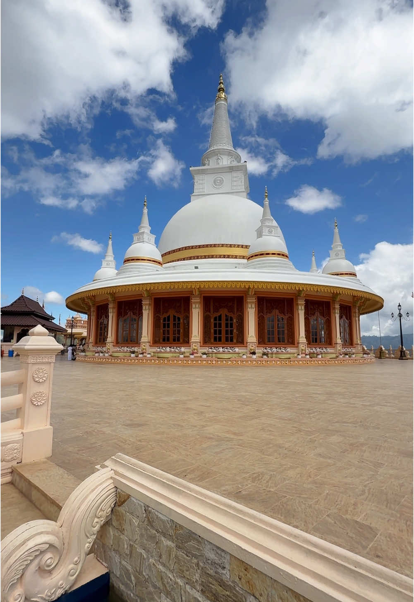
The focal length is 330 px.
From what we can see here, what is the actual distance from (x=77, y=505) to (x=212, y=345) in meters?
15.9

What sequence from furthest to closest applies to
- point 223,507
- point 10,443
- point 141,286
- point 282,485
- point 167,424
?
1. point 141,286
2. point 167,424
3. point 10,443
4. point 282,485
5. point 223,507

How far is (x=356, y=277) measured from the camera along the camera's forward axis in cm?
2569

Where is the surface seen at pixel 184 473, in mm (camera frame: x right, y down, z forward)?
(-216, 1635, 3123)

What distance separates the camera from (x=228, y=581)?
208cm

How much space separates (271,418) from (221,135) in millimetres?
34227

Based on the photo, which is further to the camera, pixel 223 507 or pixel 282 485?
pixel 282 485

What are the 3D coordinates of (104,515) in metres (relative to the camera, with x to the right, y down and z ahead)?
(-0.89, 1.85, 2.83)

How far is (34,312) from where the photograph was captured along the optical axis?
36.6 meters

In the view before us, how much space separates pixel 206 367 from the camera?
1594 centimetres

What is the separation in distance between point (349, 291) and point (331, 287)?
6.04 feet

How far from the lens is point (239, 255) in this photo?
24.0m

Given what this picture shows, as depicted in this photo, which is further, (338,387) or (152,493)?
(338,387)

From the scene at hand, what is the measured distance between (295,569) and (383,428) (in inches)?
142

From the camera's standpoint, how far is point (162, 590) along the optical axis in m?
2.51

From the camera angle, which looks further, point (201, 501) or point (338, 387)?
point (338, 387)

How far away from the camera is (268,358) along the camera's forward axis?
17234 millimetres

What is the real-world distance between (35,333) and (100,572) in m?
2.64

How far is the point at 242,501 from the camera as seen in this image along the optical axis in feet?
8.45

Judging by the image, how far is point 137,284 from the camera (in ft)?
59.1

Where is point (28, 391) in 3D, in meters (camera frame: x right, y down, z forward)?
(-2.19, 1.11, 4.04)

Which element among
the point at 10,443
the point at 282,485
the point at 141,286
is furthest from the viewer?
the point at 141,286

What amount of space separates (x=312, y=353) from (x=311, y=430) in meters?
14.8
